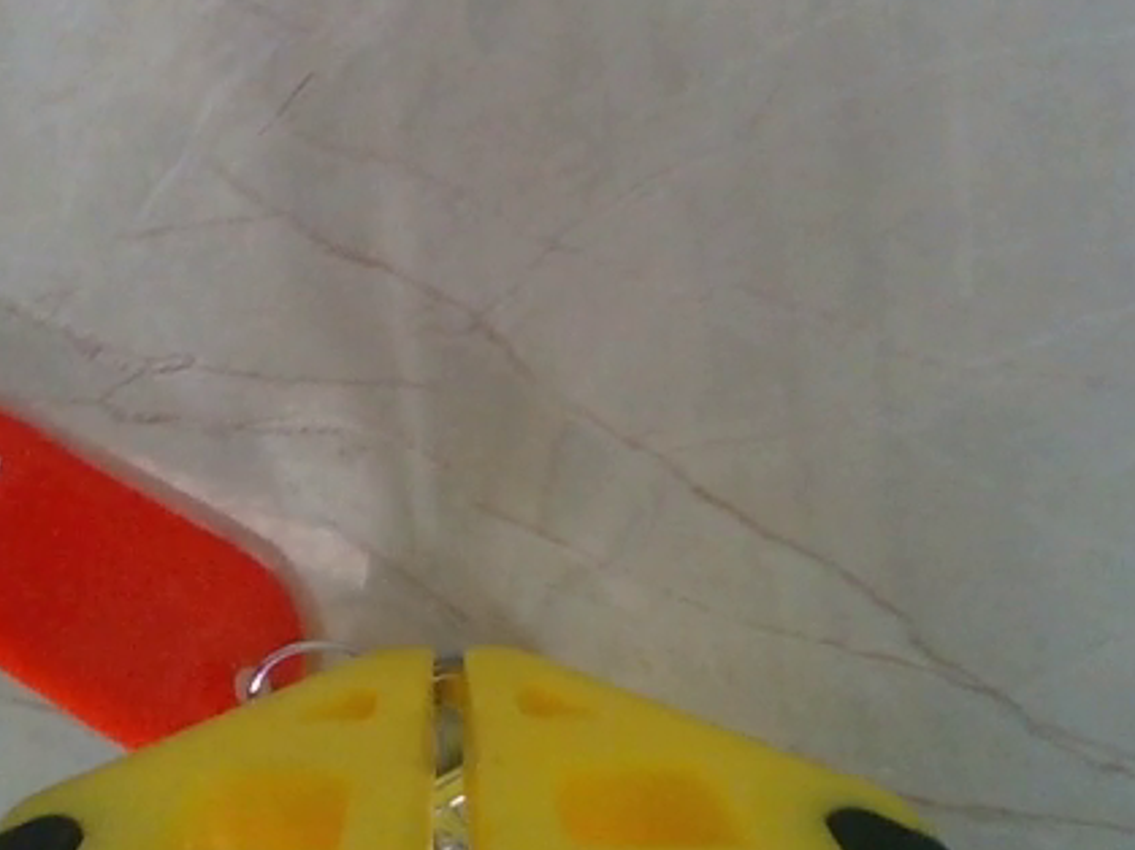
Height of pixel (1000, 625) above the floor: 0.00 metres
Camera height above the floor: 0.09 metres
